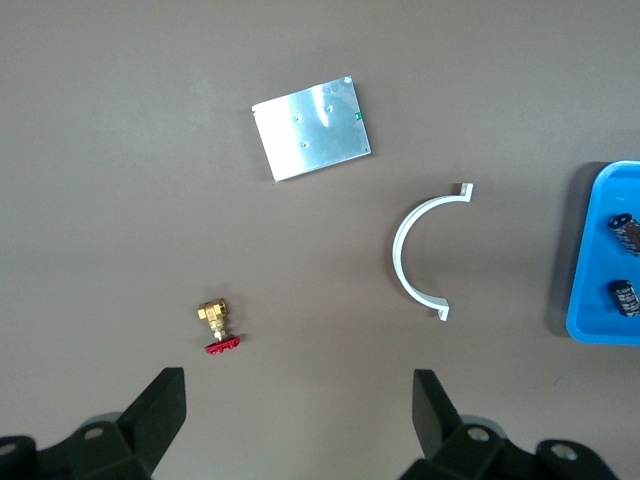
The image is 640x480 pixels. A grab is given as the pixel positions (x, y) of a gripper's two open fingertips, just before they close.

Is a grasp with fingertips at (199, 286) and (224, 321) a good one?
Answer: No

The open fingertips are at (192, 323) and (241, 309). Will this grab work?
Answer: Yes

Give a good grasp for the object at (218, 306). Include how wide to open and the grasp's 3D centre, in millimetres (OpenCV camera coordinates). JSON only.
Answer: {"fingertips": [[207, 325], [233, 320]], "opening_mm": 41, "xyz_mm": [-154, 118, 582]}

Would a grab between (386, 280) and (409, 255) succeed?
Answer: Yes

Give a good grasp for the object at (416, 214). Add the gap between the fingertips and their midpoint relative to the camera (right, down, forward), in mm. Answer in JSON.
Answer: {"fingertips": [[385, 245], [406, 247]], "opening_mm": 31, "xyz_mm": [104, 3, 559]}

